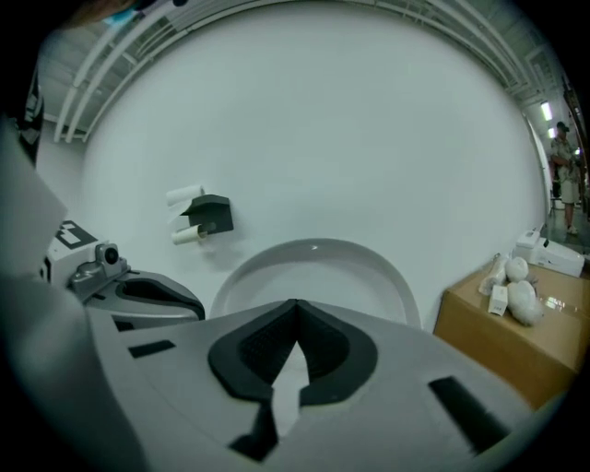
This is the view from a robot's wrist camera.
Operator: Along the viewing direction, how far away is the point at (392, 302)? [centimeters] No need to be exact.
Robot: It's roughly 19cm from the lens.
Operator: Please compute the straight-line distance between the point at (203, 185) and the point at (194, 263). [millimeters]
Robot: I get 269mm.
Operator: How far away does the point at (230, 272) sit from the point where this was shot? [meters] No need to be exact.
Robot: Maybe 0.41m.
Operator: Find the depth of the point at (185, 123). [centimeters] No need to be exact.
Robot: Depth: 37cm.
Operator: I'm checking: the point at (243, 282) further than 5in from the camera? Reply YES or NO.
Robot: YES
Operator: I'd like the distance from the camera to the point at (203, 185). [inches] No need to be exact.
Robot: It's roughly 16in from the lens.
